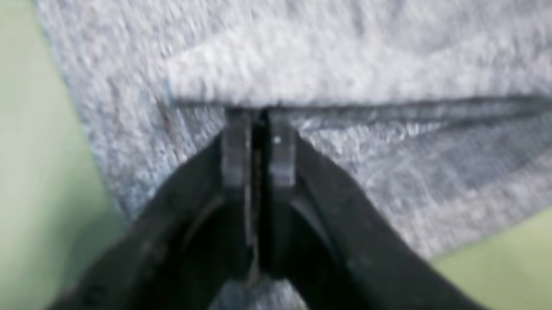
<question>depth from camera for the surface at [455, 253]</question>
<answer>Estimated at 17.7 cm.</answer>
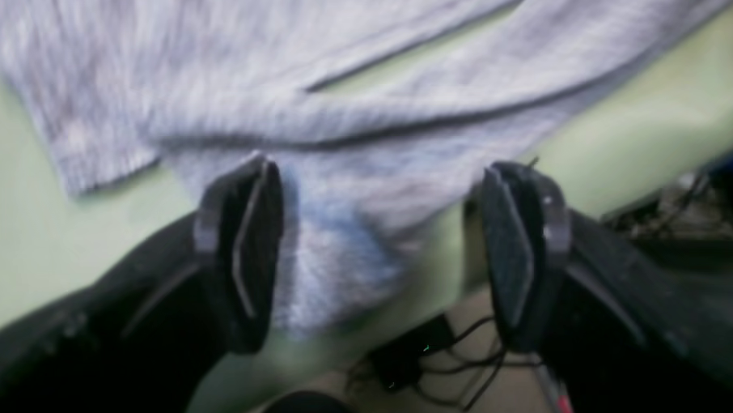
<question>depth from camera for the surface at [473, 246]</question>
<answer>Estimated at 15.5 cm.</answer>
